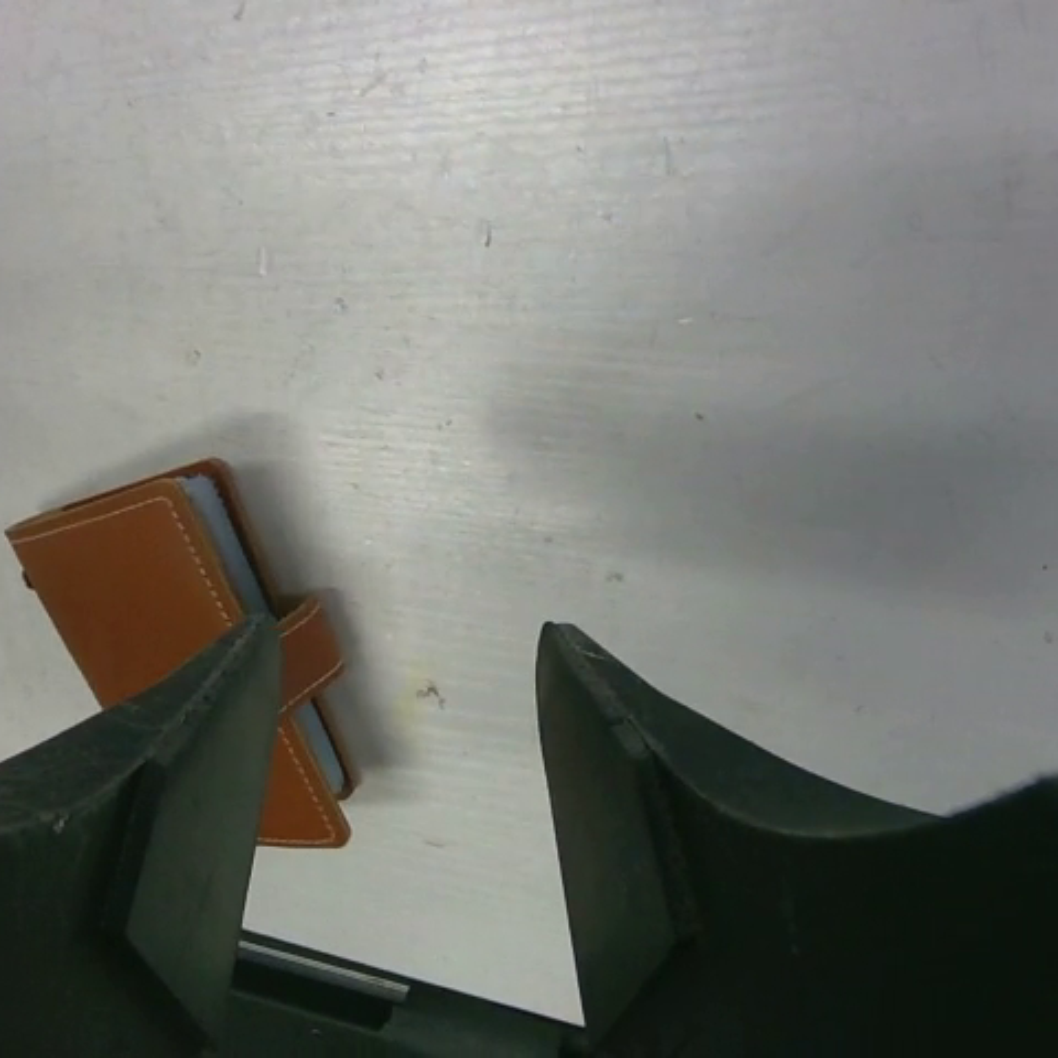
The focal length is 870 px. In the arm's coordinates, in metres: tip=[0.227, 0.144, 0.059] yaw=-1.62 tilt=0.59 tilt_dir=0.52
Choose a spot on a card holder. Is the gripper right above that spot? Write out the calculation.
Card holder: pixel (126, 571)
Going straight down, the gripper lands at: (499, 515)
Error right in the picture ≈ -0.085 m
Error up in the picture ≈ -0.015 m
Picture right, in the arm's axes = (cos(yaw), sin(yaw)) = (cos(-1.62), sin(-1.62)) = (-0.049, -0.999)
Picture up, in the arm's axes = (-sin(yaw), cos(yaw)) = (0.999, -0.049)
Move = error right × picture right + error up × picture up = -0.085 × (-0.049, -0.999) + (-0.015) × (0.999, -0.049) = (-0.011, 0.086) m
Goal = tip + move = (0.227, 0.144) + (-0.011, 0.086) = (0.216, 0.230) m
Length of the move = √((-0.011)² + 0.086²) = 0.087 m
Lined up (within 0.02 m)? 0.087 ≥ 0.02, so no
